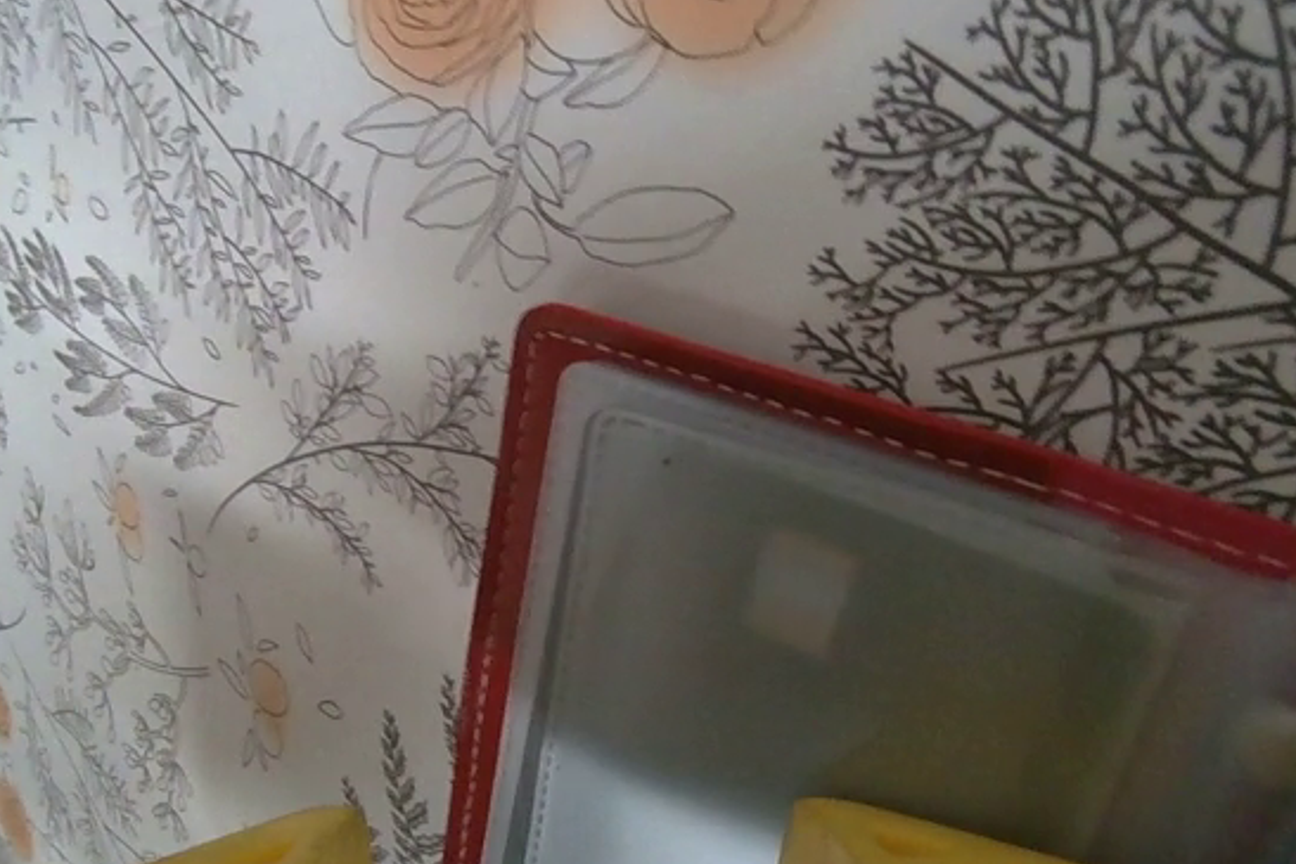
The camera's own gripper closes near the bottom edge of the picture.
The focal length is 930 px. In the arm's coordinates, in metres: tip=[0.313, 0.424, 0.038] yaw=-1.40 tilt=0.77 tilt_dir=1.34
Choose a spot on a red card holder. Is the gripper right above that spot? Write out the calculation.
Red card holder: pixel (1237, 545)
Where the gripper would land: (668, 790)
Error right in the picture ~ 0.050 m
Error up in the picture ~ 0.035 m
Picture right, in the arm's axes = (cos(yaw), sin(yaw)) = (cos(-1.40), sin(-1.40)) = (0.170, -0.985)
Picture up, in the arm's axes = (-sin(yaw), cos(yaw)) = (0.985, 0.170)
Move = error right * picture right + error up * picture up = 0.050 * (0.170, -0.985) + 0.035 * (0.985, 0.170) = (0.043, -0.043) m
New position = tip + move = (0.313, 0.424) + (0.043, -0.043) = (0.356, 0.381) m
Distance to move = sqrt(0.043**2 + (-0.043)**2) = 0.061 m
Lined up (within 0.02 m)? 0.061 >= 0.02, so no
